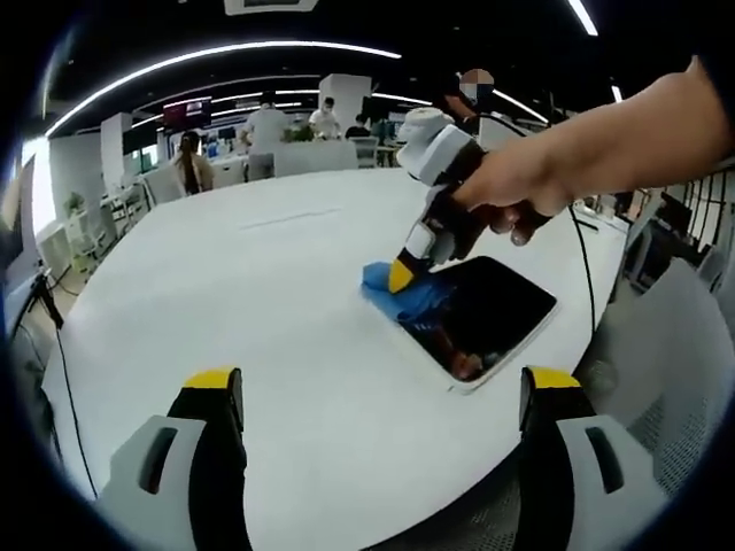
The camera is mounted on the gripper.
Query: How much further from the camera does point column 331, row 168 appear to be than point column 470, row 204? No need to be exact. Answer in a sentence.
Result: From the viewpoint, point column 331, row 168 is farther than point column 470, row 204 by approximately 107 cm.
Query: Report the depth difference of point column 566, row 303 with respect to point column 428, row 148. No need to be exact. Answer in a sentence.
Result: Depth-wise, point column 566, row 303 exceeds point column 428, row 148 by 11 cm.
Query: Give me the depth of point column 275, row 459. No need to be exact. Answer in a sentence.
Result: The z-distance from the camera to point column 275, row 459 is 13 cm.
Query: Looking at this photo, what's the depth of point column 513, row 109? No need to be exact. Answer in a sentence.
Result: Point column 513, row 109 appears at a camera distance of 444 cm.
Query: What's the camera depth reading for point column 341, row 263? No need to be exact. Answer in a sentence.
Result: From the lens, point column 341, row 263 is about 39 cm away.
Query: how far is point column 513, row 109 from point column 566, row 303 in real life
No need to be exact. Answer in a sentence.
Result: Measured point to point, point column 566, row 303 and point column 513, row 109 are 667 cm apart.
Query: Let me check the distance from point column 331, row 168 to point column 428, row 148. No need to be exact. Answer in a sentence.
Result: The distance from point column 331, row 168 to point column 428, row 148 is 121 cm.
